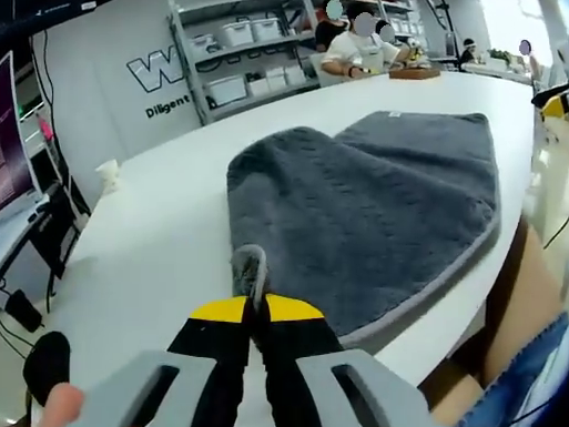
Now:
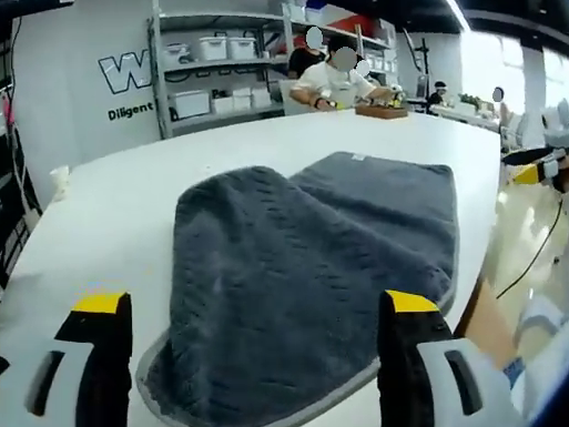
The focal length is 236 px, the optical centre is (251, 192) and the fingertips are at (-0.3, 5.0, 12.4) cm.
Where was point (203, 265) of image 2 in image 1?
[258, 218]
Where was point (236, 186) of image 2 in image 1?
[281, 147]
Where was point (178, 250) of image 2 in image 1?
[232, 210]
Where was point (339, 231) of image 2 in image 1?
[382, 174]
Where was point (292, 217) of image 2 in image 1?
[337, 168]
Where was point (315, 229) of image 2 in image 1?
[359, 175]
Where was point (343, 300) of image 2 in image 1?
[391, 234]
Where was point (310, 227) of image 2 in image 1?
[354, 175]
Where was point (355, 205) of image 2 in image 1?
[396, 153]
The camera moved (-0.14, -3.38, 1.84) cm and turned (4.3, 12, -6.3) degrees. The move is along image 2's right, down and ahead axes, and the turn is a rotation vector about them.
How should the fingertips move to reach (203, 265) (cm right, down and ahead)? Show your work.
Same point in image 1: (258, 218)
Lens distortion: too large to triangulate
Depth by eye ≈ 24.9 cm
Right of the camera ≈ -5.3 cm
Down from the camera ≈ 8.1 cm
From the fingertips = (right, down, depth) - fingertips = (-5.3, 8.1, 24.9) - (-0.3, 5.0, 12.4) = (-5.0, 3.1, 12.5) cm
Between the fingers? no
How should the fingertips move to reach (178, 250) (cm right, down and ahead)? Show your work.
Same point in image 1: (232, 210)
Lens distortion: too large to triangulate
Depth by eye ≈ 26.7 cm
Right of the camera ≈ -8.8 cm
Down from the camera ≈ 6.9 cm
From the fingertips = (right, down, depth) - fingertips = (-8.8, 6.9, 26.7) - (-0.3, 5.0, 12.4) = (-8.5, 1.9, 14.3) cm
Between the fingers? no
